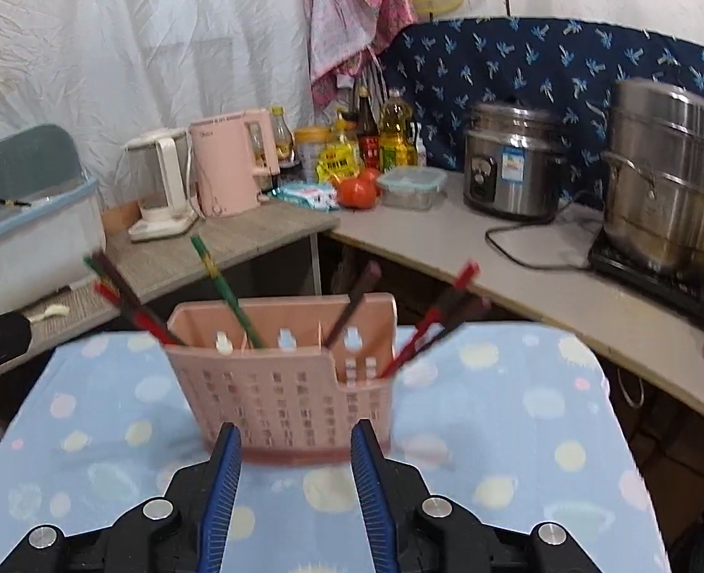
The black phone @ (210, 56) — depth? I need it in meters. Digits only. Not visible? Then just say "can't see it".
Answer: can't see it
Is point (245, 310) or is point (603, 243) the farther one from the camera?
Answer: point (603, 243)
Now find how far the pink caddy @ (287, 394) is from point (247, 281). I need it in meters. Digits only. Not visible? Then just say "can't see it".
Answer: 0.859
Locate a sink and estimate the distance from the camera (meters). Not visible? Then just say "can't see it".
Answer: can't see it
